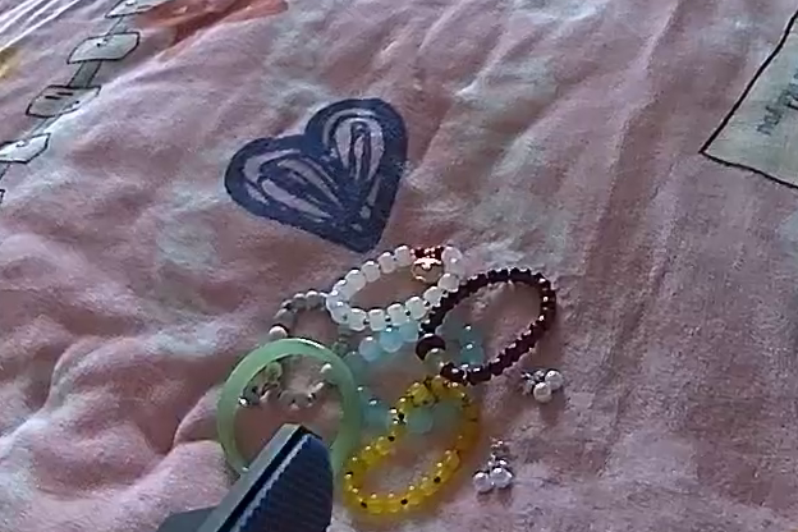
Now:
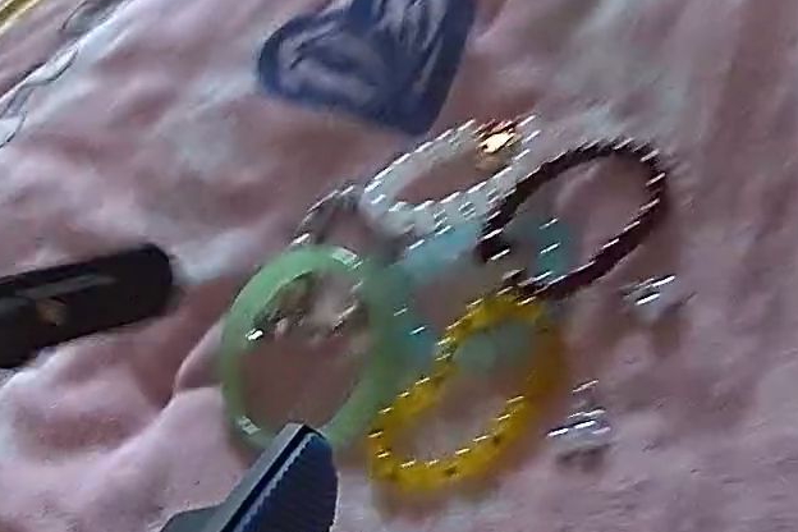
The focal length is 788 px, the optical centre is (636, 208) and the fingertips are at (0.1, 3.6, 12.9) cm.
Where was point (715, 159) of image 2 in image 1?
[588, 286]
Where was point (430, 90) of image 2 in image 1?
[373, 216]
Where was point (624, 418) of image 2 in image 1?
[523, 467]
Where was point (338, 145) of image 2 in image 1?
[300, 255]
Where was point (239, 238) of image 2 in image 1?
[224, 325]
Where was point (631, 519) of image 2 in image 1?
out of view
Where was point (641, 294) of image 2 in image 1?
[536, 381]
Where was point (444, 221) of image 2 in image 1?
[390, 323]
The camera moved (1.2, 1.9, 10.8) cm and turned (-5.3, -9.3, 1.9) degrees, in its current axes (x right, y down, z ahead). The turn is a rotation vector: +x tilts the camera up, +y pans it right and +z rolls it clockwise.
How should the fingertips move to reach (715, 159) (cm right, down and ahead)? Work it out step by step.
Same point in image 1: (588, 286)
Lens distortion: small
Corrected for the turn = (588, 286) rotated by (5.3, 9.3, -1.9) degrees = (718, 212)
Disparity in y = 212 - 159 = 53 px
Pixels from centre = 212 - 208 = 4 px
Depth = (focal length * move down - pixels from centre * move ahead) / disparity = (788 * 1.9 - 4 * 10.8) / 53 = (1497.2 - 43.2) / 53 = 1454 / 53 = 27.4 cm
Right of the camera = (x - centre x) * depth / focal length = (715 - 636) * 27.4 / 788 = 2.7 cm
Down from the camera = (y - centre y) * depth / focal length = (159 - 208) * 27.4 / 788 = -1.7 cm
From the fingertips = (right, down, depth) - fingertips = (2.7, -1.7, 27.4) - (0.1, 3.6, 12.9) = (2.6, -5.3, 14.5) cm
Between the fingers? no
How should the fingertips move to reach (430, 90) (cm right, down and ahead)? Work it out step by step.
Same point in image 1: (373, 216)
Lens distortion: too large to triangulate
Depth ~ 32.8 cm
Right of the camera ~ -8.9 cm
Down from the camera ~ -5.1 cm
From the fingertips = (right, down, depth) - fingertips = (-8.9, -5.1, 32.8) - (0.1, 3.6, 12.9) = (-9.0, -8.7, 19.9) cm
Between the fingers? no
